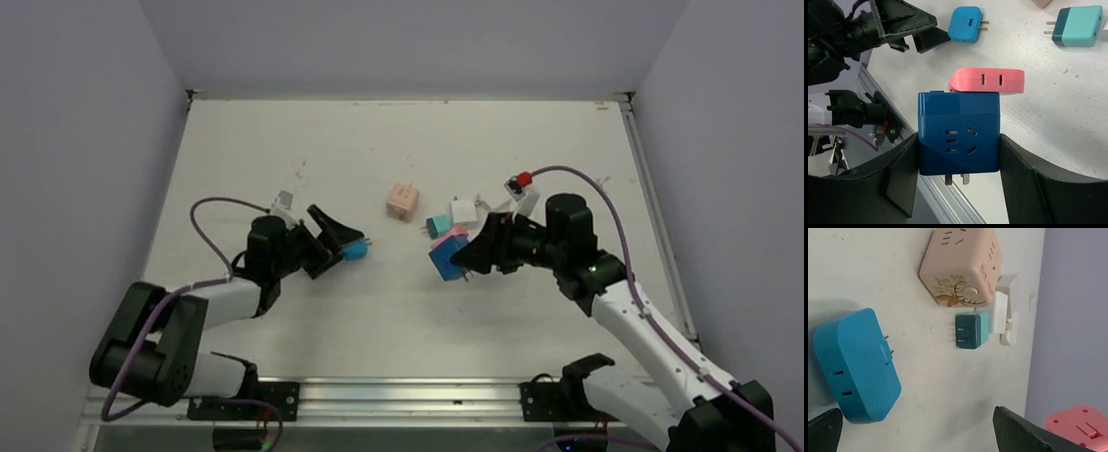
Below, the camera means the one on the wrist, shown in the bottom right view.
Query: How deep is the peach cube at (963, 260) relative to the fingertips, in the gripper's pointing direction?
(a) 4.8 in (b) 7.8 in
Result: (a)
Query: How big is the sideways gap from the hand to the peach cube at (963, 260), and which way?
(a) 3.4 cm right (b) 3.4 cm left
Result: (a)
